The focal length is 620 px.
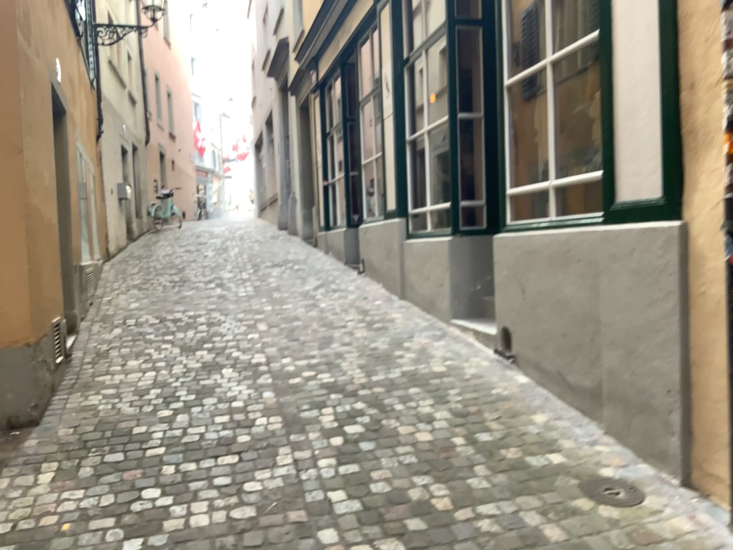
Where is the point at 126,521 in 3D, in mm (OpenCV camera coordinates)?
(-945, 991, 2486)

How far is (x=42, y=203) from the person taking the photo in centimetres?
388

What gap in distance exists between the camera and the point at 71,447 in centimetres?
315

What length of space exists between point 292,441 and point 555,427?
1394 millimetres

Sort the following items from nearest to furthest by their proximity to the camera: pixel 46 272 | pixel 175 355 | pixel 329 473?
1. pixel 329 473
2. pixel 46 272
3. pixel 175 355

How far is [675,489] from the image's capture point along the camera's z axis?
2.65 m

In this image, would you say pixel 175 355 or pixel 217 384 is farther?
pixel 175 355

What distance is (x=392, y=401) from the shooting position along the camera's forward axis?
3656mm

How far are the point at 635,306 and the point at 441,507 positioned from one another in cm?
133

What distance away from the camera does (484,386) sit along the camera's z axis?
151 inches

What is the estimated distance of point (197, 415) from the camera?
3.52 meters

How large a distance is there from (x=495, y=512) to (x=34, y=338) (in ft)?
9.62

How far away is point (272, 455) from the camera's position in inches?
119

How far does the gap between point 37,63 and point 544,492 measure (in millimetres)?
3701

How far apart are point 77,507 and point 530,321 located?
274cm

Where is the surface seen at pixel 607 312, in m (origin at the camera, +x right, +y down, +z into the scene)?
(1.26, 0.19, 3.15)

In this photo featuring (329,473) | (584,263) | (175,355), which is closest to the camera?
(329,473)

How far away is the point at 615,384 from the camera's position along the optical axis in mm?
3090

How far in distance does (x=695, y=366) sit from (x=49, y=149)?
12.6 ft

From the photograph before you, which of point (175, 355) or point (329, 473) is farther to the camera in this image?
point (175, 355)

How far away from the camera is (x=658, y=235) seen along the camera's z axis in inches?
108

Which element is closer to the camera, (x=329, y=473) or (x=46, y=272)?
(x=329, y=473)

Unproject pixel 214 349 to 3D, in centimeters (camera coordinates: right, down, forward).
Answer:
(-113, 58, 479)
